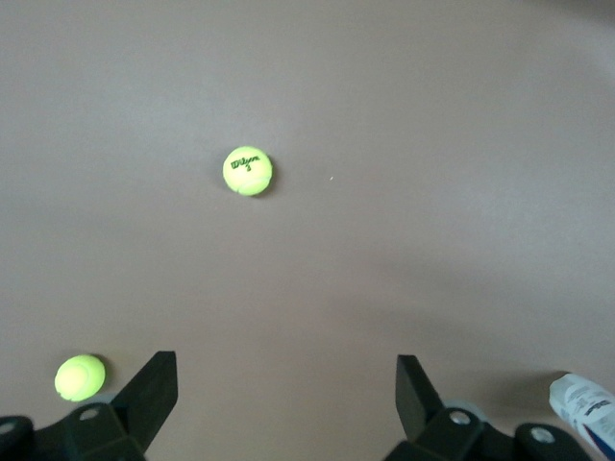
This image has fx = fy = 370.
The lateral and vertical move bringing the gripper in line with the tennis ball located at x=248, y=168 is 75 mm left and 122 mm up.
For the fingertips to be even with the tennis ball located at x=248, y=168, the arm must advance 354 mm.
